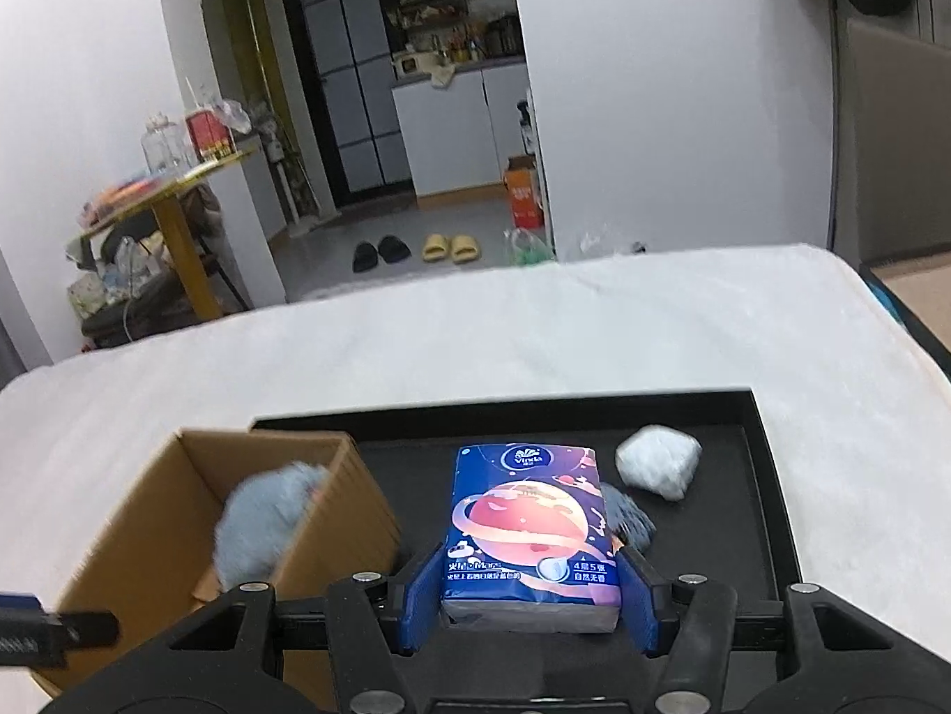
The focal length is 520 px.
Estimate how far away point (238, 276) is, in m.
1.484
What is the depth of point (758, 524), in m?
0.264
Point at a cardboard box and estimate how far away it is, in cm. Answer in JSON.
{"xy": [147, 568], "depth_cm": 23.4}
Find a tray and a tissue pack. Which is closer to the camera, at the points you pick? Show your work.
Tray: at (728, 530), depth ~ 26.6 cm
Tissue pack: at (530, 562), depth ~ 12.4 cm
Comparison: 12.4 < 26.6
Answer: tissue pack
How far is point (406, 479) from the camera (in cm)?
34.1
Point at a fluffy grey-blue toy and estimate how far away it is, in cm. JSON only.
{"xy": [263, 511], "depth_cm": 22.3}
